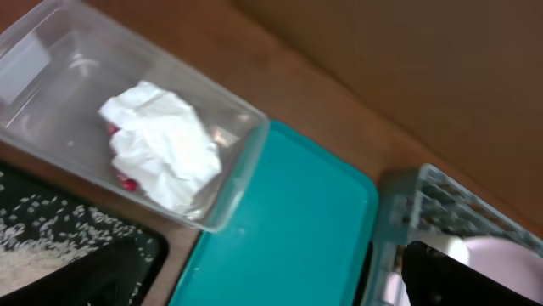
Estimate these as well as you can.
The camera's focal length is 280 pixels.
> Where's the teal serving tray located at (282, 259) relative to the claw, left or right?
right
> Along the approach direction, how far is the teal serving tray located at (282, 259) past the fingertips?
0.278 metres
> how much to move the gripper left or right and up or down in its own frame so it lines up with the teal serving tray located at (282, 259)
right 0.016 metres / down 0.303 metres
